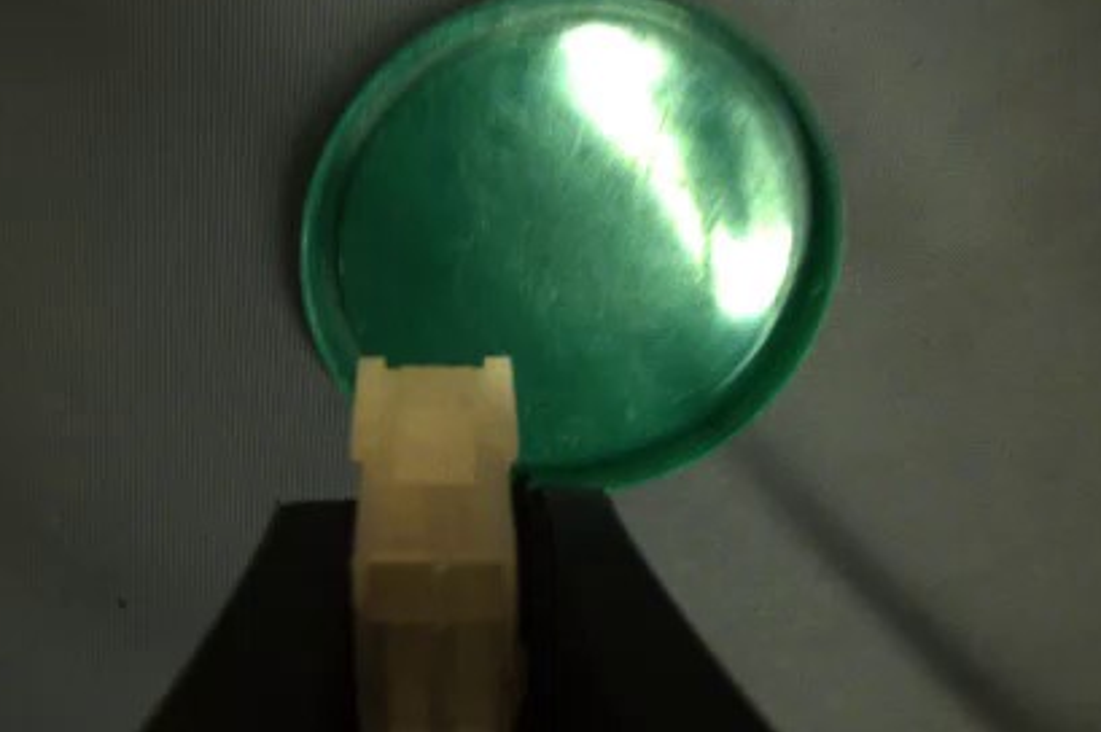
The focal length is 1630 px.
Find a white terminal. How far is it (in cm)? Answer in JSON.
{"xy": [432, 593], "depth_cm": 10.0}
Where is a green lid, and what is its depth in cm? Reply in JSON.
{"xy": [572, 224], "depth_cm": 30.0}
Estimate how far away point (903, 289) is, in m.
0.309
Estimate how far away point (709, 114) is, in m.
0.293
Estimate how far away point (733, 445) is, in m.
0.318
